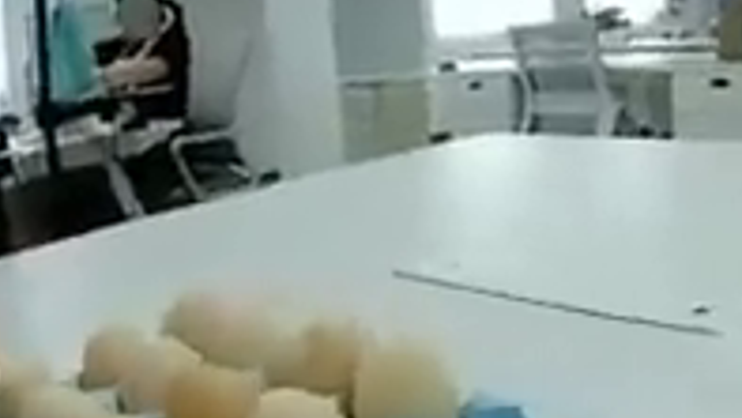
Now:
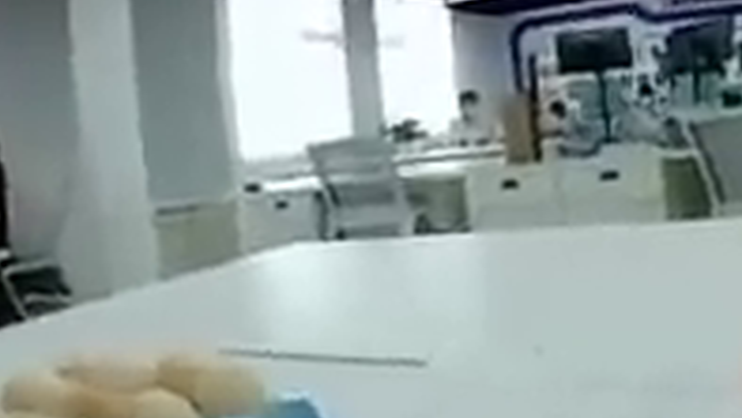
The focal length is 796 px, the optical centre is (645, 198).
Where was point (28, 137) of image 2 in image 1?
[210, 7]
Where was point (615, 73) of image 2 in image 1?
out of view
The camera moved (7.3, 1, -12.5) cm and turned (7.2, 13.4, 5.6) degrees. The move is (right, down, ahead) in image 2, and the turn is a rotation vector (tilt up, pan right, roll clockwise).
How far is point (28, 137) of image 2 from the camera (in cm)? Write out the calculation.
In image 1: (210, 7)
Lens distortion: too large to triangulate
Depth by eye ≈ 378.4 cm
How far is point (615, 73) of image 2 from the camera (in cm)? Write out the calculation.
In image 1: out of view, so can't triangulate
Depth by eye ≈ 535.9 cm
